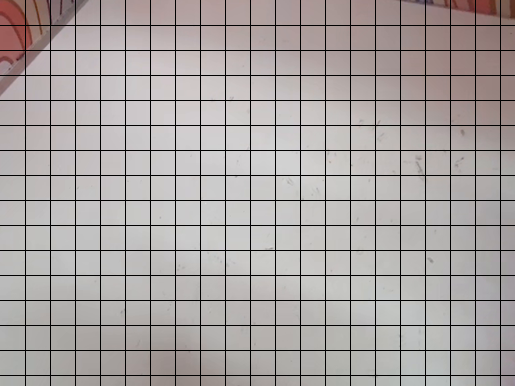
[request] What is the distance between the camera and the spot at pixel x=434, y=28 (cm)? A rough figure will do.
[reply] 43 centimeters.
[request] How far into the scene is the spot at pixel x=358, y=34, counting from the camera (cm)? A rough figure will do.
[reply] 41 centimeters.
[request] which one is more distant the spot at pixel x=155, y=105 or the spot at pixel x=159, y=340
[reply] The spot at pixel x=155, y=105.
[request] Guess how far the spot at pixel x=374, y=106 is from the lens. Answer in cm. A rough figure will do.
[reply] 35 centimeters.
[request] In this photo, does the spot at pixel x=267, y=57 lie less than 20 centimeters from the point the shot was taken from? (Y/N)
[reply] N.
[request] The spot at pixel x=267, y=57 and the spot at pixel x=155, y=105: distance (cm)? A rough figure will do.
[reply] 11 centimeters.
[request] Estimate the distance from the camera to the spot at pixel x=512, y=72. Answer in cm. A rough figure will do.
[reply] 39 centimeters.
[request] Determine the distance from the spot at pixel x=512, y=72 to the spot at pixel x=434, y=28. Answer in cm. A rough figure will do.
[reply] 7 centimeters.
